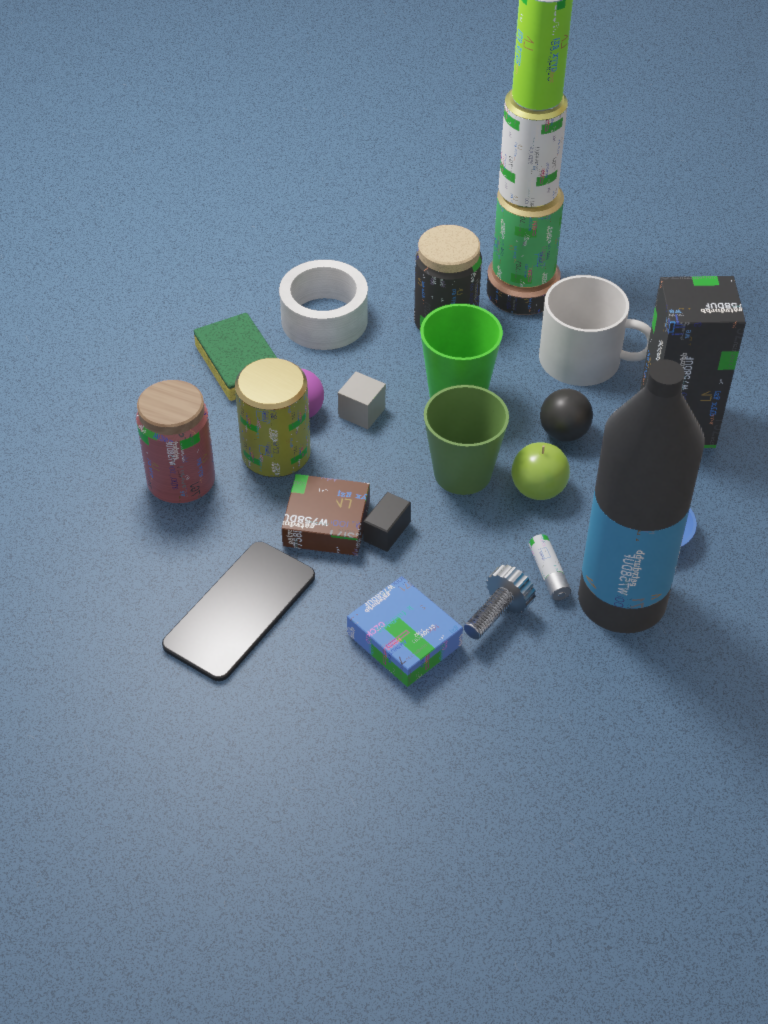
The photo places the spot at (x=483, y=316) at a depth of 5.5 feet.
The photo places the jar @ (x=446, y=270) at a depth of 5.6 feet.
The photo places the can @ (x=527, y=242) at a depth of 5.7 feet.
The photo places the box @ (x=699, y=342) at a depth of 5.1 feet.
